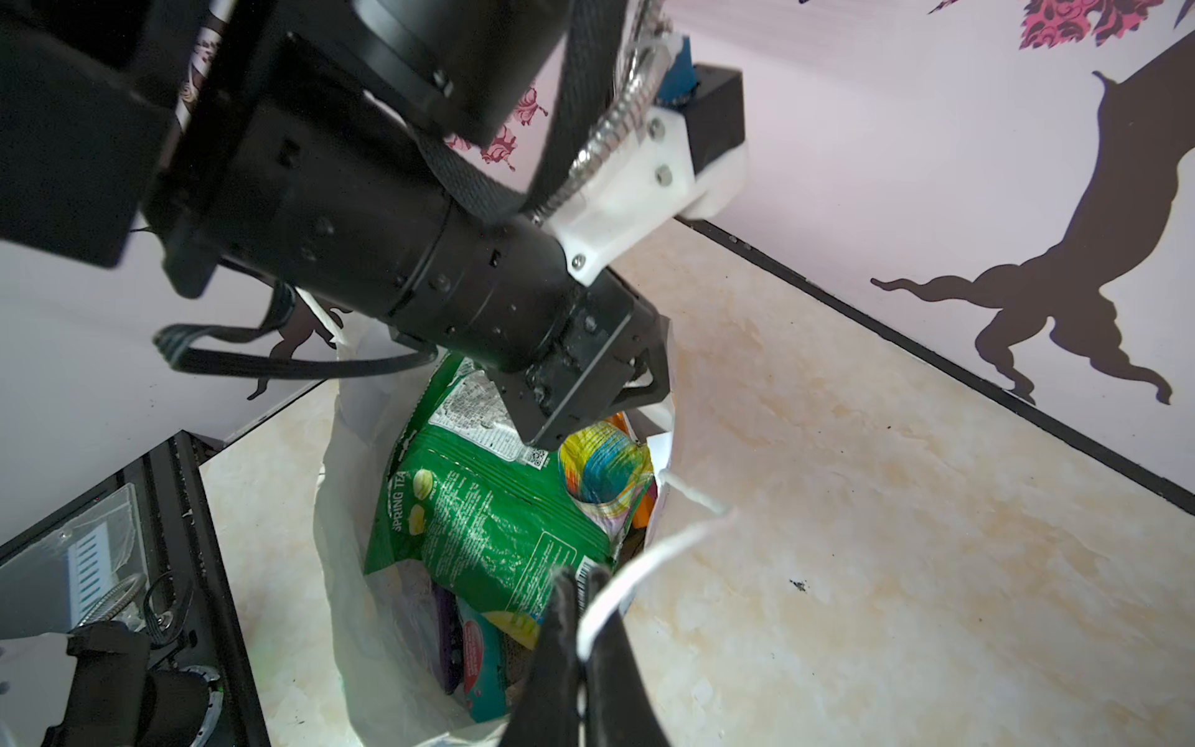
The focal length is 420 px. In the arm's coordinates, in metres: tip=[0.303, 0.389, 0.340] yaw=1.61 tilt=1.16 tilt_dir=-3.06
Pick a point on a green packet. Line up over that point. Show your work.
Green packet: pixel (479, 512)
Spot straight below the gripper: (618, 689)
Offset right in the picture ≈ -0.061 m
Offset up in the picture ≈ 0.057 m
Picture right, in the arm's axes = (cos(yaw), sin(yaw)) = (cos(1.61), sin(1.61)) = (-0.039, 0.999)
Picture up, in the arm's axes = (-sin(yaw), cos(yaw)) = (-0.999, -0.039)
Move = offset right * picture right + offset up * picture up = -0.061 * (-0.039, 0.999) + 0.057 * (-0.999, -0.039) = (-0.055, -0.063) m
Goal = tip + move = (0.303, 0.389) + (-0.055, -0.063) = (0.248, 0.326) m
Length of the move = sqrt((-0.055)^2 + (-0.063)^2) = 0.084 m
Lined up already (within 0.02 m)? 0.084 >= 0.02, so no
